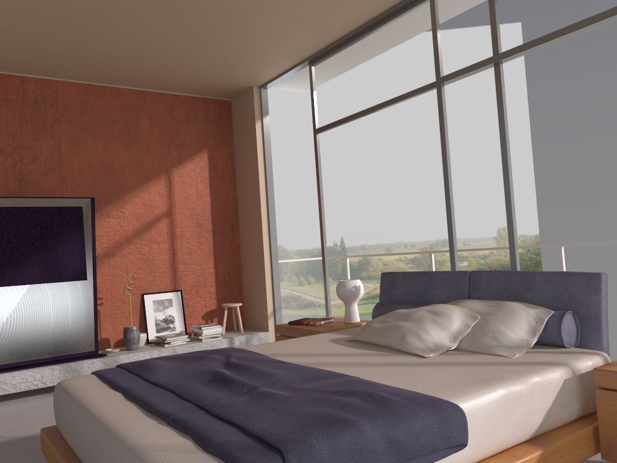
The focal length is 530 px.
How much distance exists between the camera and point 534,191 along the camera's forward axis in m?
22.4

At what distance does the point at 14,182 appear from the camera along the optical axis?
17.5 feet

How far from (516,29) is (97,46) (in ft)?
72.1

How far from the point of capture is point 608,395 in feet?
7.38

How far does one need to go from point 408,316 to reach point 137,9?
3.18m

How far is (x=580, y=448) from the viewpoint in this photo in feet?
7.39

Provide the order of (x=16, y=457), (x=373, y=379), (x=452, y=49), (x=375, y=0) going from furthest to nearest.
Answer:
(x=452, y=49) → (x=375, y=0) → (x=16, y=457) → (x=373, y=379)

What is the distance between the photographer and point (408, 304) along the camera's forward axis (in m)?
3.64

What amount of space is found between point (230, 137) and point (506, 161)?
390 centimetres

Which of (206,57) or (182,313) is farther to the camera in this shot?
(182,313)

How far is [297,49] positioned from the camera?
5284 mm

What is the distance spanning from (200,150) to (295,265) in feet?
55.5

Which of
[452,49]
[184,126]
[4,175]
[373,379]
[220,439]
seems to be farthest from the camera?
[452,49]

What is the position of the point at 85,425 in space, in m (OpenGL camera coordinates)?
(-0.88, -0.77, -2.12)

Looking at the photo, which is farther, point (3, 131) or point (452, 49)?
point (452, 49)

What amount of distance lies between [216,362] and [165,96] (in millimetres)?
4332

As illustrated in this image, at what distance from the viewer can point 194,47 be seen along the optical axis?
199 inches

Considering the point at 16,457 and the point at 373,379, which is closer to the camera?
the point at 373,379

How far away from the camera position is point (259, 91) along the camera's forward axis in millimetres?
6350

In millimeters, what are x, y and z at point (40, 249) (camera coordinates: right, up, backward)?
(-2525, -173, -5037)

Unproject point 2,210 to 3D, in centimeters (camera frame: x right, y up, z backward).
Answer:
(-281, 19, -490)

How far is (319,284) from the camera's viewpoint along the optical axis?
23.1 m

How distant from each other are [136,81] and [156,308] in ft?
8.28
